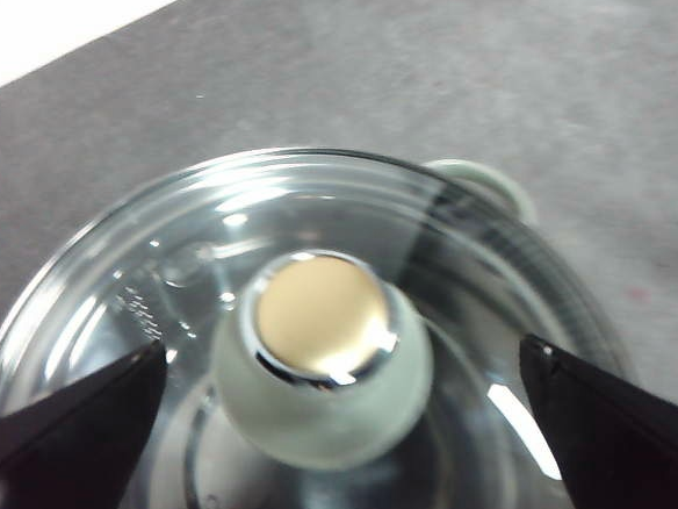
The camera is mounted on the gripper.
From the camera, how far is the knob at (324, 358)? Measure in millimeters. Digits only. 155
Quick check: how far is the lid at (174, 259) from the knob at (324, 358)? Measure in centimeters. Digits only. 11.9
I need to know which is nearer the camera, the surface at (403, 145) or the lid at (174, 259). lid at (174, 259)
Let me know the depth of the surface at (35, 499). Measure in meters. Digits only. 0.084
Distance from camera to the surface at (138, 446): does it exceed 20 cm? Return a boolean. false
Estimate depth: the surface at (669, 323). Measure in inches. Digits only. 14.8
